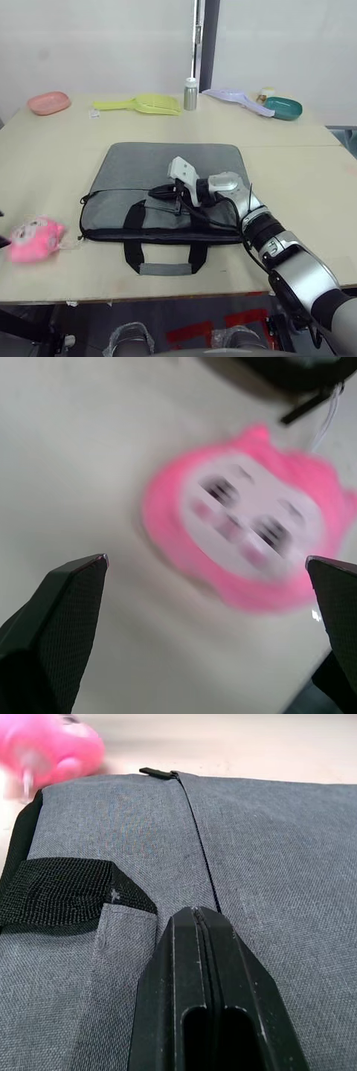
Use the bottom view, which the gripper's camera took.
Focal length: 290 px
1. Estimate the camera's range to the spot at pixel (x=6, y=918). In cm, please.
9.8 centimeters.
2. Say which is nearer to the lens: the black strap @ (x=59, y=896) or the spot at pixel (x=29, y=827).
The black strap @ (x=59, y=896).
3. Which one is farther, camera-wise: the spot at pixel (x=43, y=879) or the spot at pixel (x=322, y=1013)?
The spot at pixel (x=43, y=879).
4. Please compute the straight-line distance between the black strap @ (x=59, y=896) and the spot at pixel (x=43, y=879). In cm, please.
1.2 centimeters.
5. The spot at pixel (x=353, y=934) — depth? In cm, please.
10.2 centimeters.
